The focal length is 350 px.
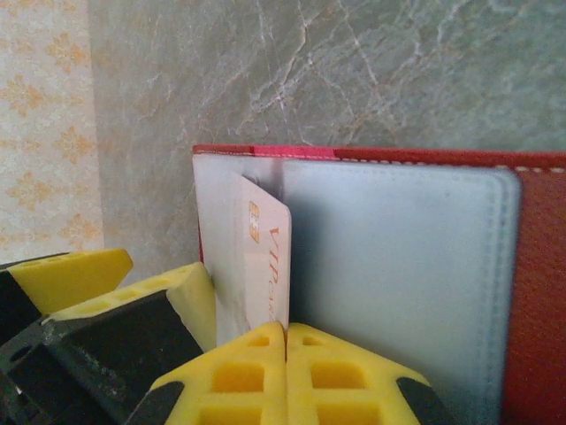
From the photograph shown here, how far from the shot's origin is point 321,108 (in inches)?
3.99

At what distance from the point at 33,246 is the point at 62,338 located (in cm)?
55.7

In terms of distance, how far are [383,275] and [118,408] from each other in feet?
0.305

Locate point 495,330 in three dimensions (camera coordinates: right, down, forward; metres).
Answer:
(0.037, 0.021, 0.061)

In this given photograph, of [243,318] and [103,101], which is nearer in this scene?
[243,318]

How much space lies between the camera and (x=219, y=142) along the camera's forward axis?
0.529ft

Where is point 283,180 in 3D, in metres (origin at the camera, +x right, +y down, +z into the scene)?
(-0.001, -0.009, 0.107)

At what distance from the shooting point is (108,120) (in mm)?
429

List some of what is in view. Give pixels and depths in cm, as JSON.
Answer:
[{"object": "open card holder", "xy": [535, 292], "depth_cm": 5.6}]

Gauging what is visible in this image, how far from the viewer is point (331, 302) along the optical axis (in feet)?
0.301

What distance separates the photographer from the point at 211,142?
0.169m

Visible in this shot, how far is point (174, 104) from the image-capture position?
0.212 m

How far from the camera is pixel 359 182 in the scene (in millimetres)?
82

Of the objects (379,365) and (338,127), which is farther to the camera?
(338,127)

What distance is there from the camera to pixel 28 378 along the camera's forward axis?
3.72 inches

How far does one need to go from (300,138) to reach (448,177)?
0.182ft

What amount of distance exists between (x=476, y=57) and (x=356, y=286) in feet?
0.179

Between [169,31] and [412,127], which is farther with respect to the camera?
[169,31]
